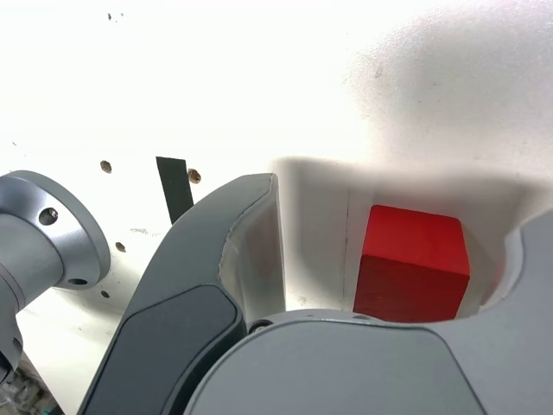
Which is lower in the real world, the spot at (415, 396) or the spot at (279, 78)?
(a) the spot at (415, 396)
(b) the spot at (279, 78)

(b)

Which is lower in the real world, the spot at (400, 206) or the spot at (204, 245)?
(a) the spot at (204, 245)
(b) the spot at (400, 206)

(b)

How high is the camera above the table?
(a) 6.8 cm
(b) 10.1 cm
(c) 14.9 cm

(c)

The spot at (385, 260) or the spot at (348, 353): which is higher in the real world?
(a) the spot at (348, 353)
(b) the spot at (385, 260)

(a)

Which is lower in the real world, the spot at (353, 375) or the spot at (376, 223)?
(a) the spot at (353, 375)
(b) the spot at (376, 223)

(b)

